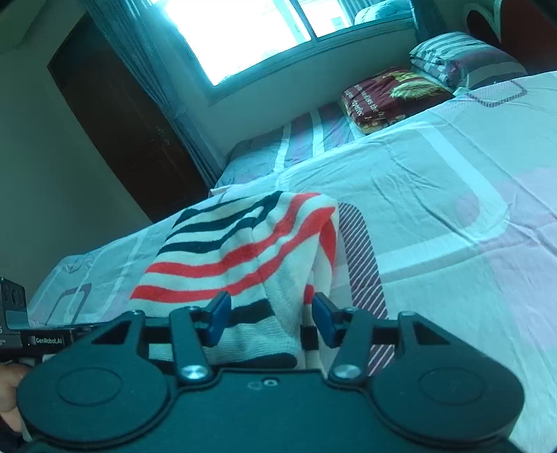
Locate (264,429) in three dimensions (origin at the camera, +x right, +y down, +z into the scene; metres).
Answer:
(-0.002, 0.038, 0.042)

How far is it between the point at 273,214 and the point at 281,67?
1.704 metres

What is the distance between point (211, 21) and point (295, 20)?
2.012ft

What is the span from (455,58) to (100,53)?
97.02 inches

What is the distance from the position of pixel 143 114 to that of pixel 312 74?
135.0 centimetres

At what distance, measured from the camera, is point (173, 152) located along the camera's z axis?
77.32 inches

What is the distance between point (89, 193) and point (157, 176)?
2.243 ft

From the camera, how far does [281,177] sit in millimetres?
406

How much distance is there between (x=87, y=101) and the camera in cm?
164.7

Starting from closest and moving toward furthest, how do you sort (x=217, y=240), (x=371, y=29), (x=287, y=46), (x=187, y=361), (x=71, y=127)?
1. (x=187, y=361)
2. (x=217, y=240)
3. (x=371, y=29)
4. (x=287, y=46)
5. (x=71, y=127)

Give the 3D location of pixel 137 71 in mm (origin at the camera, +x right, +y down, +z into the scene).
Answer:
(-976, -1196, 1378)

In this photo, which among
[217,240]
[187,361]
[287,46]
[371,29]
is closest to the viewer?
[187,361]

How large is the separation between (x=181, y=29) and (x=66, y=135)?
4.605 ft

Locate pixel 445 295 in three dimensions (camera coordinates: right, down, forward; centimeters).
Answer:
(12.4, 4.1, 15.3)

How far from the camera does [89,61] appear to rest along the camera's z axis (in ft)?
4.550

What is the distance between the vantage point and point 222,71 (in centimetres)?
164.1

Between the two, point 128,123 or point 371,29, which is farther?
point 128,123

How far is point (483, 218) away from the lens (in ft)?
0.561

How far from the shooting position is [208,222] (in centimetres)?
30.5

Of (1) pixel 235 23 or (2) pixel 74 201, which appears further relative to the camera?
(2) pixel 74 201

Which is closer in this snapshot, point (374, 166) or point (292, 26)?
point (374, 166)

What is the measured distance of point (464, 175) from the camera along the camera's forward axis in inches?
8.43

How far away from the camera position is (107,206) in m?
2.065
